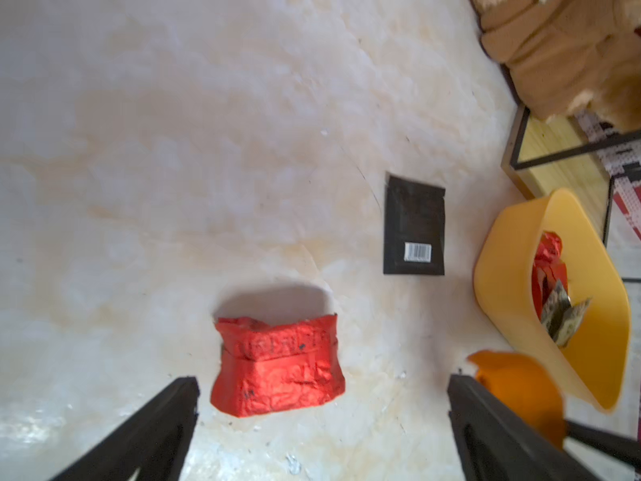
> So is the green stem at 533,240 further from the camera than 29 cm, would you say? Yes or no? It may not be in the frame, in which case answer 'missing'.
missing
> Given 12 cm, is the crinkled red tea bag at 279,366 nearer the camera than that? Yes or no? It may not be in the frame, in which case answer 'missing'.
no
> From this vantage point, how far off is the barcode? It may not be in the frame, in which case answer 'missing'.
~27 cm
